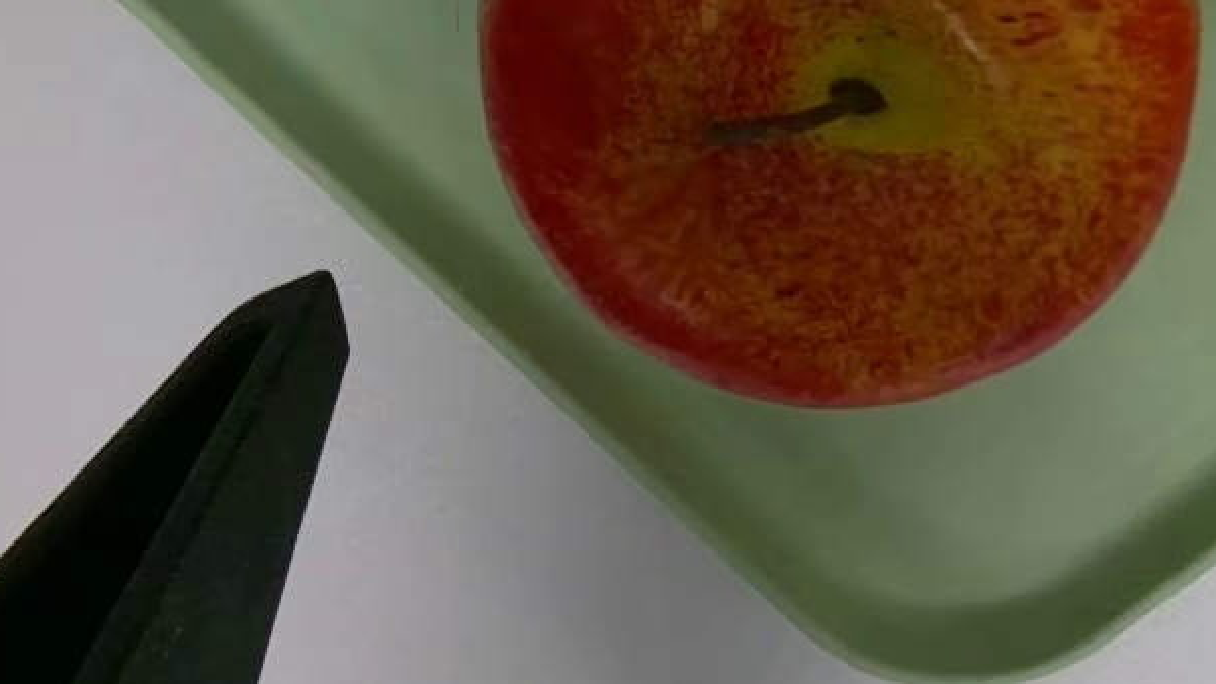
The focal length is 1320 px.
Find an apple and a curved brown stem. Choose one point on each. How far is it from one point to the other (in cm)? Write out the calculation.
Apple: at (840, 15), depth ≈ 12.7 cm
Curved brown stem: at (856, 96), depth ≈ 13.2 cm
Offset in the image plane ≈ 0.7 cm
Depth offset = 13.2 - 12.7 = 0.5 cm
Straight-line distance = √(offset in the image plane² + depth offset²) = √(0.7² + 0.5²) = 0.9 cm
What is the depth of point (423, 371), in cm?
21.7
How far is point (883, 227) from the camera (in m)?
0.132
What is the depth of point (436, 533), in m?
0.228
